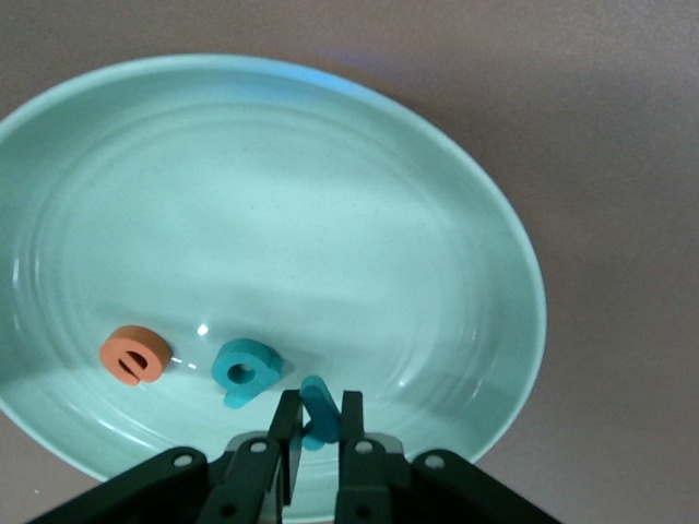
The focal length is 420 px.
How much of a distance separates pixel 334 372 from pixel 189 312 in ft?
0.208

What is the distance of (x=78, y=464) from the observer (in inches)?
6.90

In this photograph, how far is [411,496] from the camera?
0.106m

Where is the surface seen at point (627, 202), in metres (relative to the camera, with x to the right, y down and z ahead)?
(0.094, -0.021, 0.143)

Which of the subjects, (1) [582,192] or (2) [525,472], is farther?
(2) [525,472]

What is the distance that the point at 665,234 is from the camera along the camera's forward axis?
0.487ft

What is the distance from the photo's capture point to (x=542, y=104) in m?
0.127

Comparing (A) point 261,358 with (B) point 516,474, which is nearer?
(A) point 261,358

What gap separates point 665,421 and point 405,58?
20.3 centimetres

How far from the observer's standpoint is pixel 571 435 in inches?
7.96

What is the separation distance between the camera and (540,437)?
203 mm

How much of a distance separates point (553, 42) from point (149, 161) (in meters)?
0.124

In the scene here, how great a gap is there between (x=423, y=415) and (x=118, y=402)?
133 millimetres

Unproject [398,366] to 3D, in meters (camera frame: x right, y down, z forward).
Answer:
(0.019, 0.042, 0.175)

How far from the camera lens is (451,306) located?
157mm

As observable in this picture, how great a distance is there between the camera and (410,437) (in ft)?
0.618

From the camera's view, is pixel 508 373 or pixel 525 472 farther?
pixel 525 472

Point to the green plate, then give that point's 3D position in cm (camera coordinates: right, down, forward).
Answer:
[481,229], at (4.1, -1.1, 13.3)
